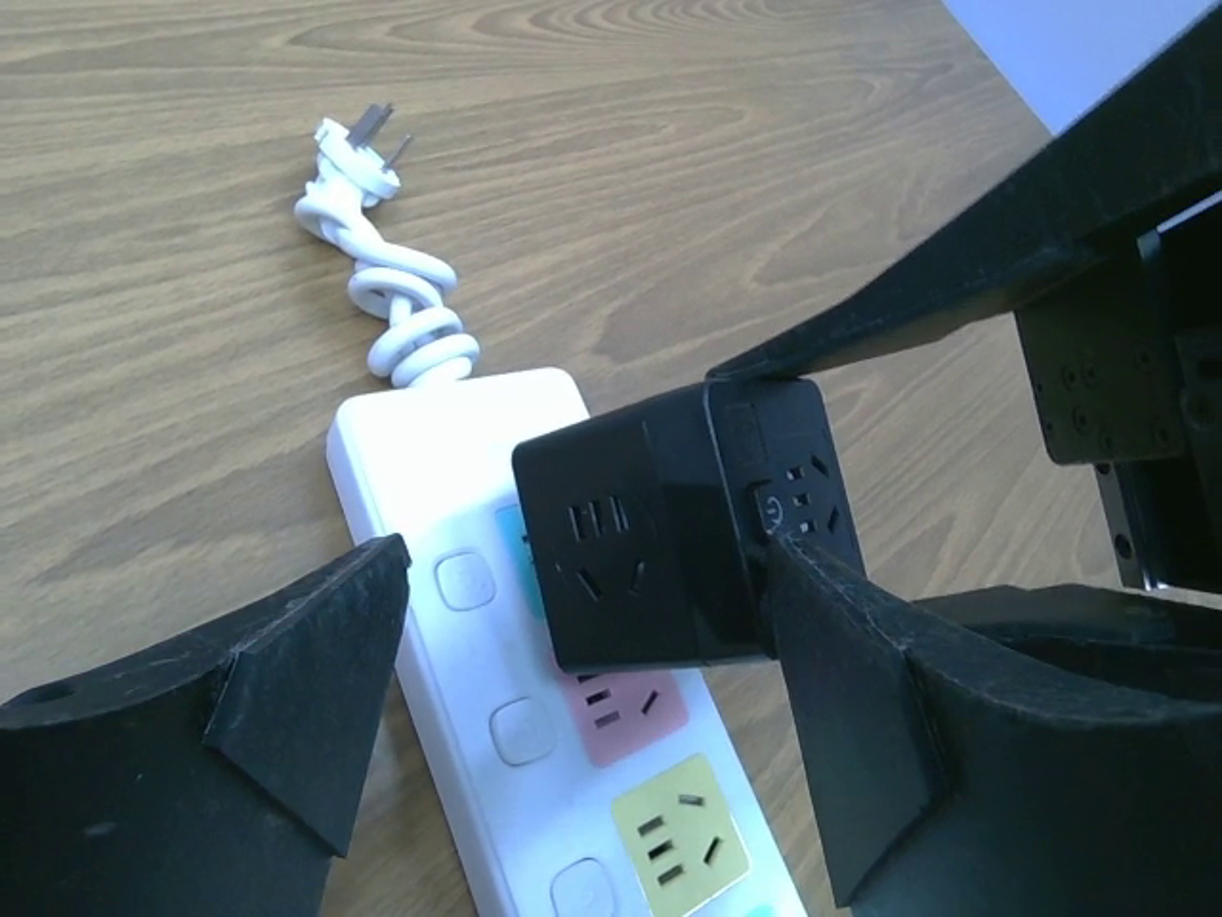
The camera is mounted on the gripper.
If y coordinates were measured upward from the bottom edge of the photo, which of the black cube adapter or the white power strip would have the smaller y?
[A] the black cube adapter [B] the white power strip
[B] the white power strip

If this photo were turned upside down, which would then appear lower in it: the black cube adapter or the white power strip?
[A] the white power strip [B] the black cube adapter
[B] the black cube adapter

